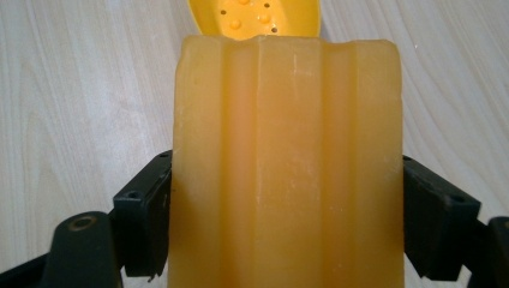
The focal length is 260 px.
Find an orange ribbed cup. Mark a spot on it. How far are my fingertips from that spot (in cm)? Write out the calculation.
Where the fingertips would meet: pixel (274, 159), depth ≈ 11.2 cm
Orange ribbed cup: pixel (286, 162), depth ≈ 7.3 cm
Ahead = object depth - fingertip depth = 7.3 - 11.2 = -3.9 cm
Right of the fingertips ≈ 0.0 cm
Down from the fingertips ≈ -0.1 cm
Total distance = √(ahead² + right² + down²) = √((-3.9)² + 0.0² + (-0.1)²) = 3.9 cm
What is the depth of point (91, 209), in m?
0.18
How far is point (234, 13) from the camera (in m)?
0.20
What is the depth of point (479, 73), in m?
0.21
